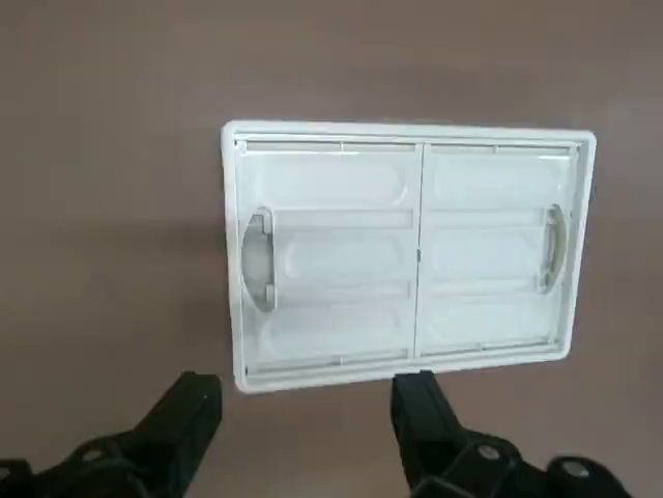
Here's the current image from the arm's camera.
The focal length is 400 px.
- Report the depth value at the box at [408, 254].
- 452 millimetres.
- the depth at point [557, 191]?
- About 478 millimetres from the camera.
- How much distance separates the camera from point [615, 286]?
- Its depth is about 551 millimetres.
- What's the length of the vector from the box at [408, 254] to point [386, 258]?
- Approximately 26 millimetres.
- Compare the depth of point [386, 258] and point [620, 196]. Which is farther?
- I think point [620, 196].
